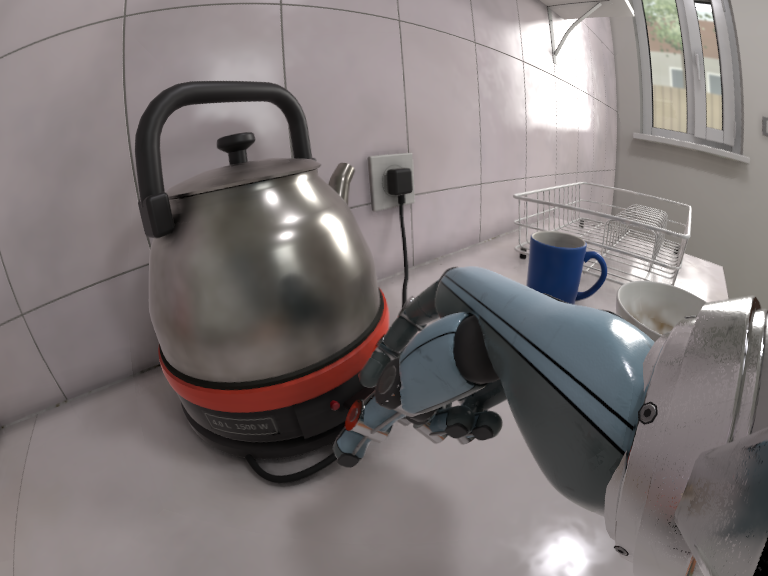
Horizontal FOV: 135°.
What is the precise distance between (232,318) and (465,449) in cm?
19.9

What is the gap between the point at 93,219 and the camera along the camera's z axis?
0.252 meters

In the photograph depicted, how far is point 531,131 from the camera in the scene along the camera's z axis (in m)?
0.695

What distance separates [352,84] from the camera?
0.394 metres

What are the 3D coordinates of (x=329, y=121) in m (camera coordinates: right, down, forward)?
(-0.073, -0.223, 0.395)

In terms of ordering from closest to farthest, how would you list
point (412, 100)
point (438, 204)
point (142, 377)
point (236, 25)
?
1. point (236, 25)
2. point (142, 377)
3. point (412, 100)
4. point (438, 204)

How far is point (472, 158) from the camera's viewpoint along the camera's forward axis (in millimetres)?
589

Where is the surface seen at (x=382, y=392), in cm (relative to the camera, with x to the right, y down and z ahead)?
(-0.1, 4.5, 13.5)

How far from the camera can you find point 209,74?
28.0 centimetres

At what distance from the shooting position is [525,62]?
2.003 feet

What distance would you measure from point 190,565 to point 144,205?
24.8cm

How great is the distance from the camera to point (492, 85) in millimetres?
563

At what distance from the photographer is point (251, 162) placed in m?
0.219

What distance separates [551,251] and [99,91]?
1.845 feet

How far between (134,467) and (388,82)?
0.574m

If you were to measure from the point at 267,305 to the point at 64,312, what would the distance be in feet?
1.004

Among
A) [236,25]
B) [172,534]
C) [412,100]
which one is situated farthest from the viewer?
[412,100]

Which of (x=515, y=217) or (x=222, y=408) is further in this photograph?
(x=515, y=217)

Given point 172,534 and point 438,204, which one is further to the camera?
point 438,204

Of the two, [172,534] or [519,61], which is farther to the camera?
[519,61]

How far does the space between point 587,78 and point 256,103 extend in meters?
1.168

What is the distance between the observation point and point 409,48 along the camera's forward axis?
0.424 metres

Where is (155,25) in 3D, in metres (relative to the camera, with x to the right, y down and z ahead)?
(-0.255, -0.293, 0.214)
